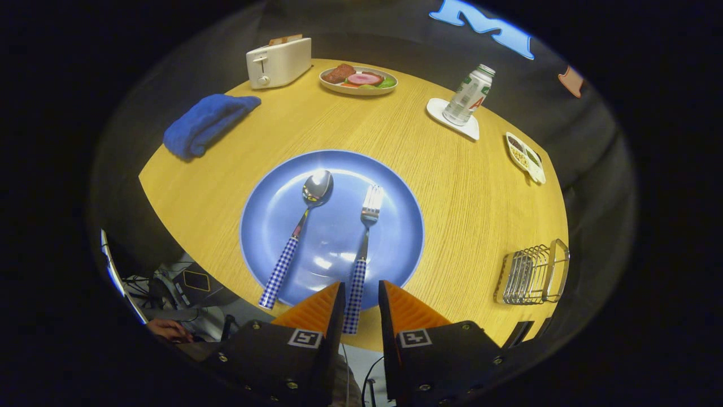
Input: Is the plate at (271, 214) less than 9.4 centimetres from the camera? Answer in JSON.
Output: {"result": false}
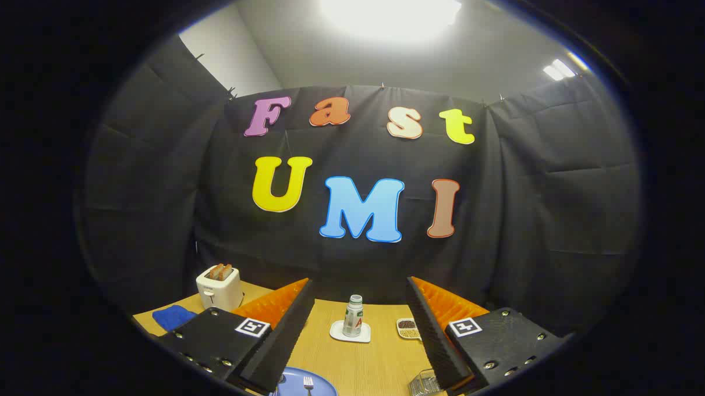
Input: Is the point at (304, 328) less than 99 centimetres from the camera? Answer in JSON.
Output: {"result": true}
